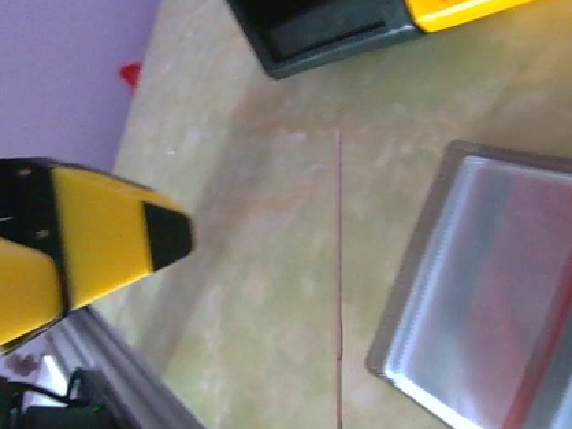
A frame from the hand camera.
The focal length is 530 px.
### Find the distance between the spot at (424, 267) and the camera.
Around 20.8 cm.

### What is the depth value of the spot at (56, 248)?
Around 21.9 cm.

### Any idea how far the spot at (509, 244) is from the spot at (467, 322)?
Around 3.2 cm.

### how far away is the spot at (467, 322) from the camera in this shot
Around 18.5 cm.

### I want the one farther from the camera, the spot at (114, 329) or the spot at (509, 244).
The spot at (114, 329).

